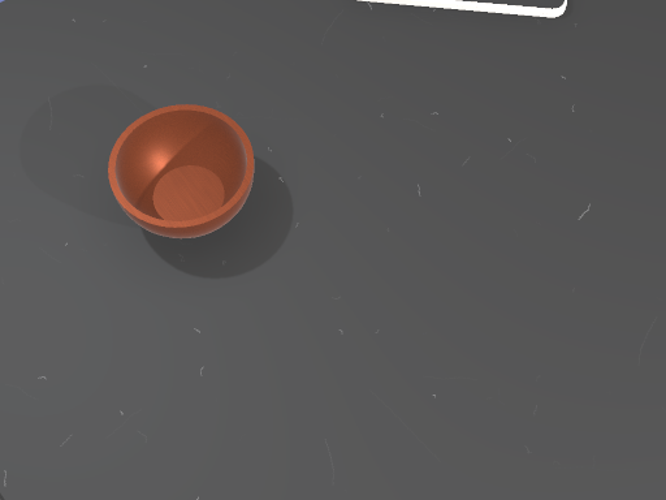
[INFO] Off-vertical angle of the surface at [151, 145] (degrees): 25
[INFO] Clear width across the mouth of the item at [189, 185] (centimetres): 8
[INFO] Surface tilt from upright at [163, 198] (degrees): 90
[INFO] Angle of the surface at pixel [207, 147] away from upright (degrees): 35
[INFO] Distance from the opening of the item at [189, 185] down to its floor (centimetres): 4
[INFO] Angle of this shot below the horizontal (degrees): 62
